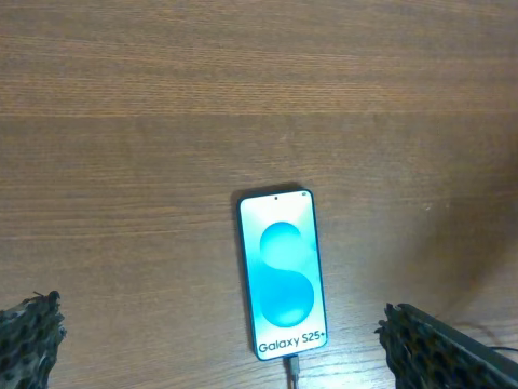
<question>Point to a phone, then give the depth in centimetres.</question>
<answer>285,277, 33 centimeters</answer>
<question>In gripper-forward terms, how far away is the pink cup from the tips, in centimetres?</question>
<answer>I'd need a view that shows the pink cup, and this one doesn't.</answer>
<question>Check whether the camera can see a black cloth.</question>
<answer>No</answer>
